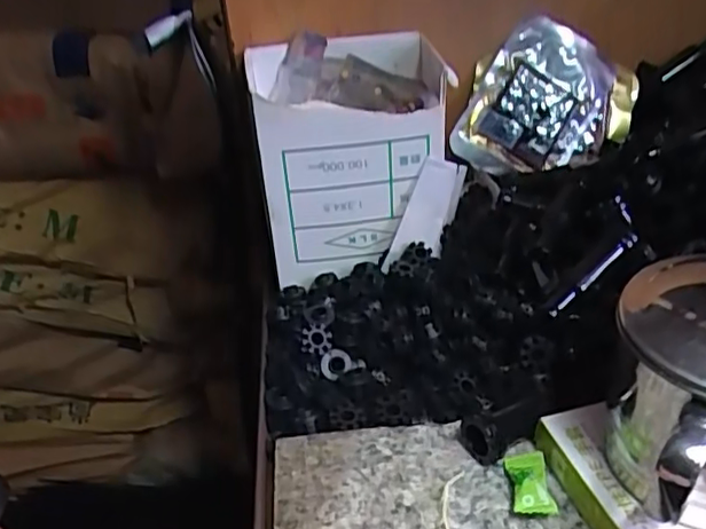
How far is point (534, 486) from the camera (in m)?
0.31
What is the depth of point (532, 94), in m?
0.46
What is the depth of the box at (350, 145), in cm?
46.5
